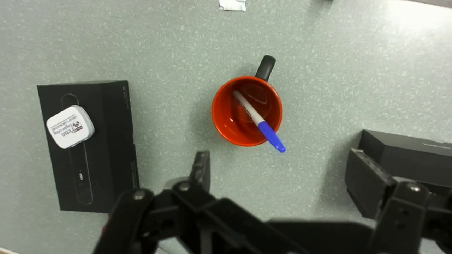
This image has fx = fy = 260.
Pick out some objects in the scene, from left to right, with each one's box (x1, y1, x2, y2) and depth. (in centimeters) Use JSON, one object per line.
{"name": "black rectangular box", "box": [37, 81, 139, 213], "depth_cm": 38.9}
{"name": "red mug", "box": [211, 55, 282, 146], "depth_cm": 37.9}
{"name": "blue marker", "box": [233, 90, 286, 153], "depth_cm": 30.9}
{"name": "black rectangular box", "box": [345, 130, 452, 218], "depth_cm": 30.1}

